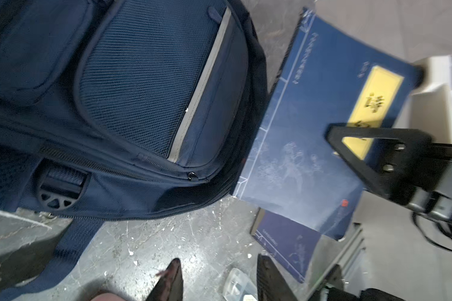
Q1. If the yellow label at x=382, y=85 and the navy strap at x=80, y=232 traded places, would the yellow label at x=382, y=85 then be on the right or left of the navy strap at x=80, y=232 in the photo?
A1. Left

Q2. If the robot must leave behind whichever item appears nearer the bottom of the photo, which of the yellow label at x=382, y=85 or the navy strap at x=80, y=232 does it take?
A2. The yellow label

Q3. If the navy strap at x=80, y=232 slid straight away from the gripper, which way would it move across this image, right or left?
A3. Left

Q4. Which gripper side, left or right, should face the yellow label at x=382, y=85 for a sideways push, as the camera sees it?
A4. Right

